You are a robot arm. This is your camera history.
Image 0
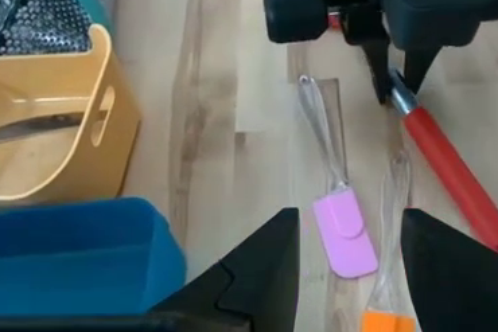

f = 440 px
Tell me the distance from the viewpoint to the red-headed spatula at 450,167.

Looking through the camera, the red-headed spatula at 450,167 is about 0.299m away.

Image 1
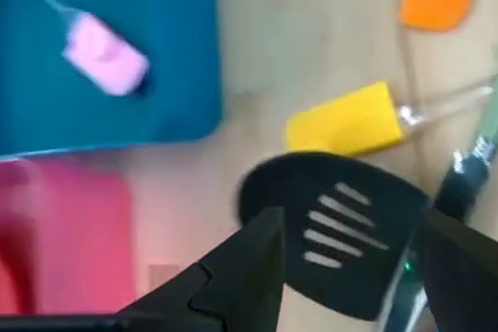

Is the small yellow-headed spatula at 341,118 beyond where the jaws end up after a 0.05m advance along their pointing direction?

yes

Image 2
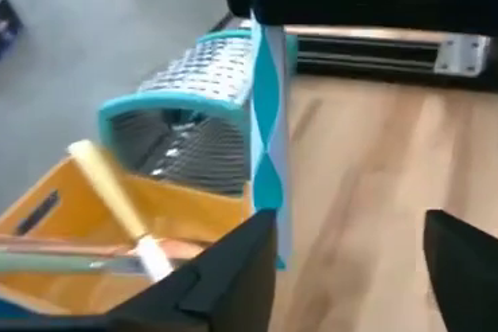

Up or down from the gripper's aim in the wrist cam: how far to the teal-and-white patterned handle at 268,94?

From the hand camera's perspective, the teal-and-white patterned handle at 268,94 is offset from the gripper centerline by 0.029m up.

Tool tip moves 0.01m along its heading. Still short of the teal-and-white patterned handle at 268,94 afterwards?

yes

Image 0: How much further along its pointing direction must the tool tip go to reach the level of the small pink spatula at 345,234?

Depth-wise, along the approach, the small pink spatula at 345,234 lies in front of the fingers by 0.164m.

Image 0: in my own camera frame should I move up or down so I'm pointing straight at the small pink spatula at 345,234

Seen from the hand camera, aiming at the small pink spatula at 345,234 calls for a shift down.

